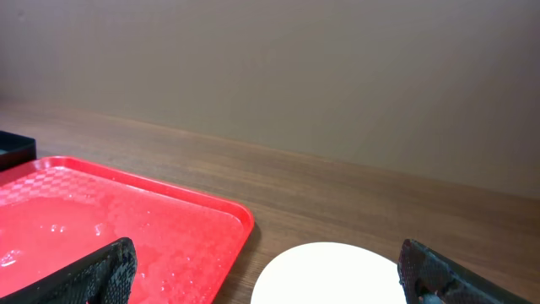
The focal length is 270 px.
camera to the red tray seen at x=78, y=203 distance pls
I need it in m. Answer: 0.389 meters
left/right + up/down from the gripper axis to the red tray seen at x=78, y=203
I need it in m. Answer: 0.273 meters to the left and 0.159 meters down
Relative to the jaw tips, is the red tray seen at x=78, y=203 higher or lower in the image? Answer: higher
